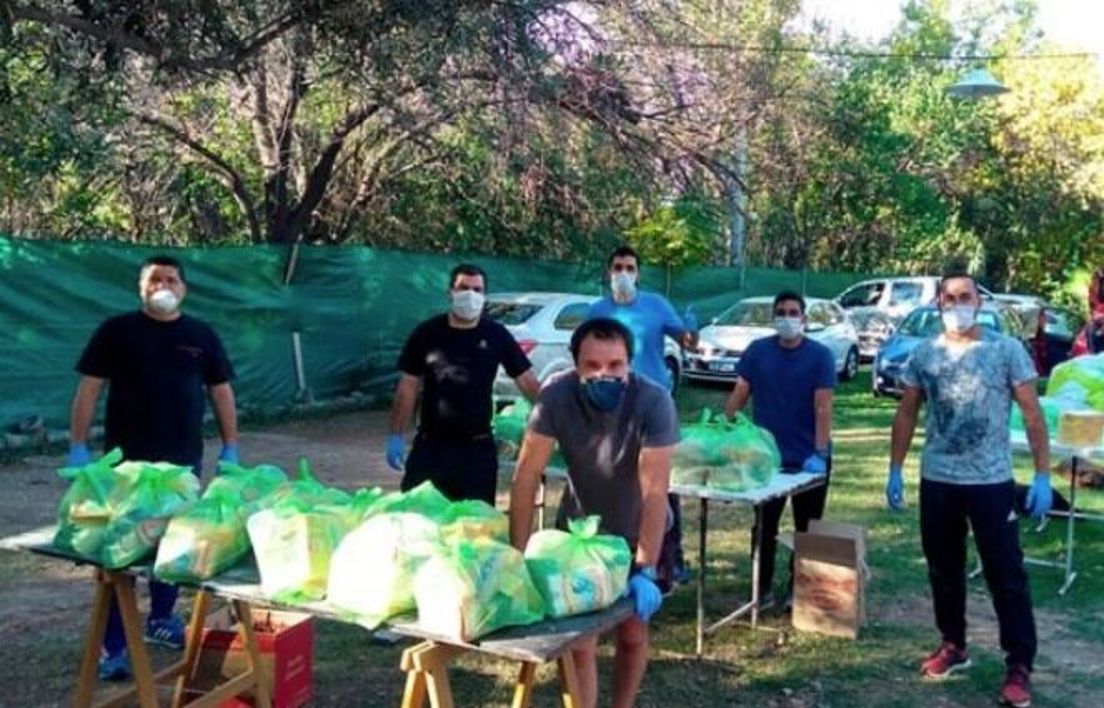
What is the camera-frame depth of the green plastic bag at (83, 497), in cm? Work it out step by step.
Edges: (114, 449), (91, 559)
Real size parallel to the image plane ~ 38.9 cm
Apparent size = sqrt((114 - 91)**2 + (559 - 449)**2) = 112 px
Focal length ~ 1080 px
Depth = focal length * real size / apparent size = 1080 * 38.9 / 112 = 375.1 cm
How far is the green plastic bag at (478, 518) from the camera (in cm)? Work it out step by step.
Edges: (439, 520), (508, 524)
Real size parallel to the image plane ~ 22.0 cm
Apparent size = sqrt((508 - 439)**2 + (524 - 520)**2) = 69 px
Depth = focal length * real size / apparent size = 1080 * 22.0 / 69 = 344.3 cm
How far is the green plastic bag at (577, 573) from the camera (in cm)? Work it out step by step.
Edges: (533, 582), (630, 551)
Real size parallel to the image plane ~ 30.0 cm
Apparent size = sqrt((630 - 533)**2 + (582 - 551)**2) = 102 px
Depth = focal length * real size / apparent size = 1080 * 30.0 / 102 = 317.6 cm
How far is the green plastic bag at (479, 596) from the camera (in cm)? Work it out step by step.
Edges: (413, 594), (541, 595)
Real size parallel to the image plane ~ 35.4 cm
Apparent size = sqrt((541 - 413)**2 + (595 - 594)**2) = 128 px
Depth = focal length * real size / apparent size = 1080 * 35.4 / 128 = 298.7 cm
